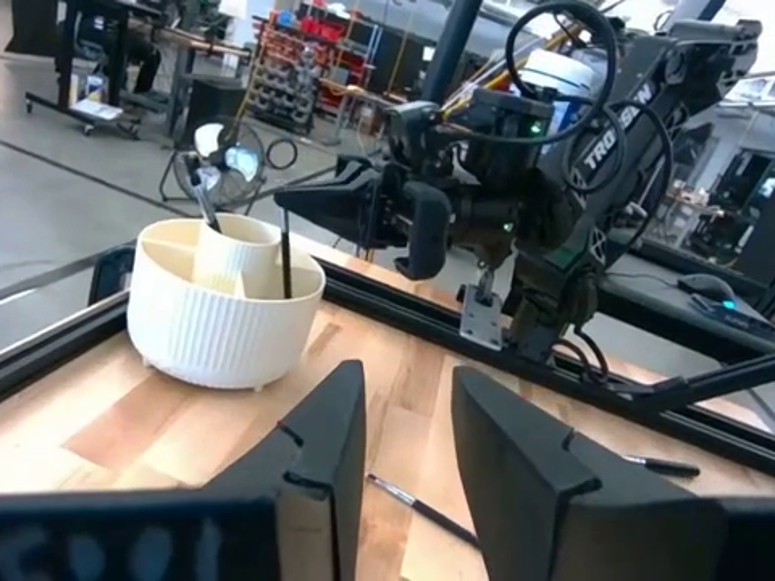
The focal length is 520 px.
What depth would a depth sensor at the camera report for the thin dark brush located at (286, 262)? Tell me briefly.

Estimated at 42.4 centimetres.

Am I right that the cream cup located at (225, 300) is wider than 19 centimetres? Return a boolean.

False

Estimate how far from the lens the cream cup located at (225, 300) is. Answer in a sentence.

Its depth is about 35.7 centimetres.

